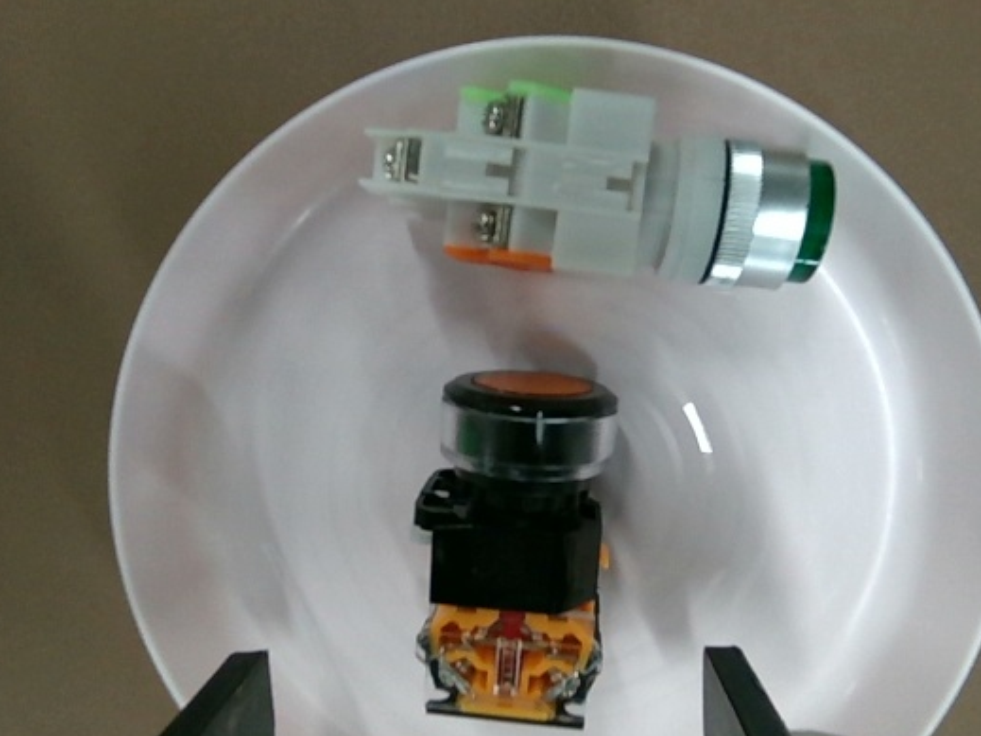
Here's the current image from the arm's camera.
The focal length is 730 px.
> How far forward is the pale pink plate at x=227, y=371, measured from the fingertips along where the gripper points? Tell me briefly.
0.6 centimeters more.
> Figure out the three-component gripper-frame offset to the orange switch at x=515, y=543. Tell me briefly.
Looks like 0.7 centimeters right, 3.4 centimeters up and 2.0 centimeters back.
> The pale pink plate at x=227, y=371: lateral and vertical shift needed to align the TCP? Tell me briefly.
Just 5.7 centimeters left and 6.5 centimeters up.
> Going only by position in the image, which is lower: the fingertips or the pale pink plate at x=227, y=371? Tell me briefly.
In the image, the fingertips appear lower than the pale pink plate at x=227, y=371.
